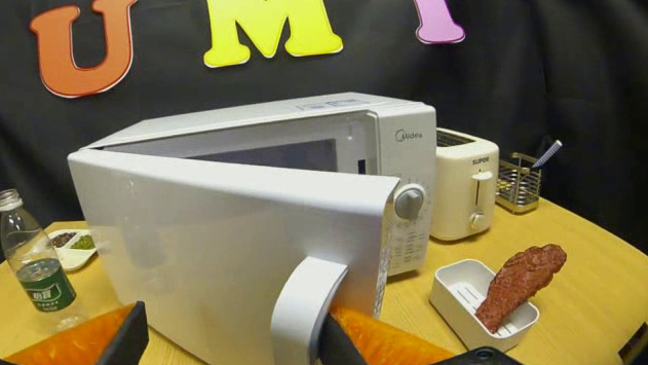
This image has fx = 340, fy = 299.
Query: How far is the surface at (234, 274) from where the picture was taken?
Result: 17.3 cm.
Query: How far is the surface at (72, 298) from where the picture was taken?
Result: 27.2 cm.
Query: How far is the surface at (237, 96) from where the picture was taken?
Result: 70.7 cm.
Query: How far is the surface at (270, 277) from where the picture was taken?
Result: 16.0 cm.
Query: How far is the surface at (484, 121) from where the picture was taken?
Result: 82.6 cm.
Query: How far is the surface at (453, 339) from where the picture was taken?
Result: 29.8 cm.
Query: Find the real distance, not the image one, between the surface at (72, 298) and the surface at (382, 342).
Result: 35.4 cm.
